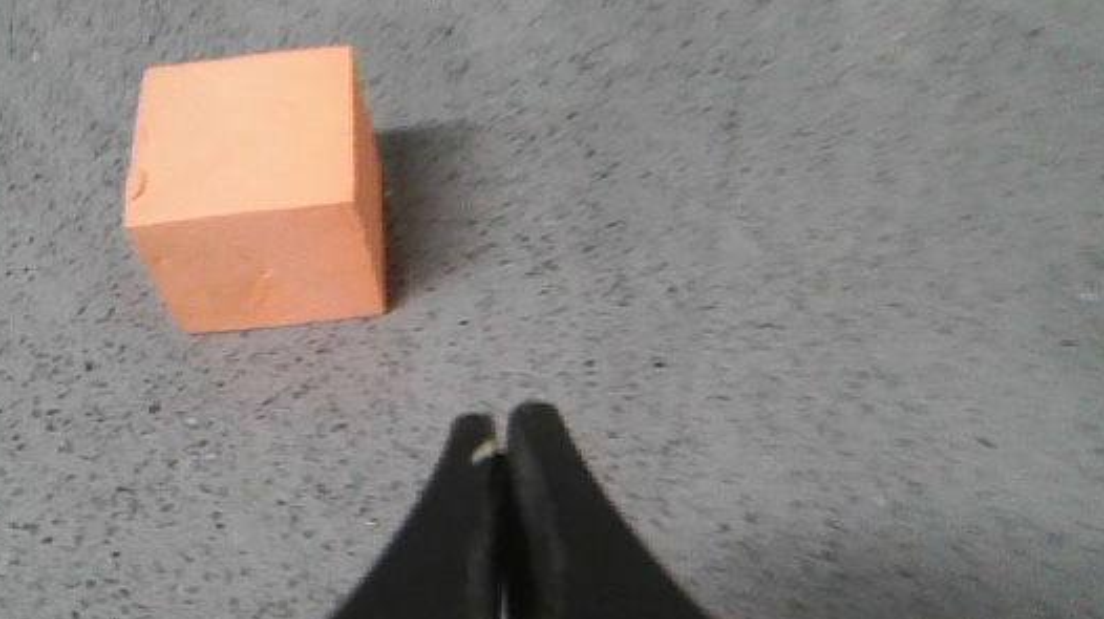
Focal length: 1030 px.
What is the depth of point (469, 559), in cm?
8.2
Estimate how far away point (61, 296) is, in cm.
33.2
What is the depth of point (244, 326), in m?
0.32
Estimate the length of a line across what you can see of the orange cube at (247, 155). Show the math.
Real size ≈ 8.0 cm
Endpoints: (237, 58), (266, 323)
Size in pixels = √((266 - 237)² + (323 - 58)²) = 267 px
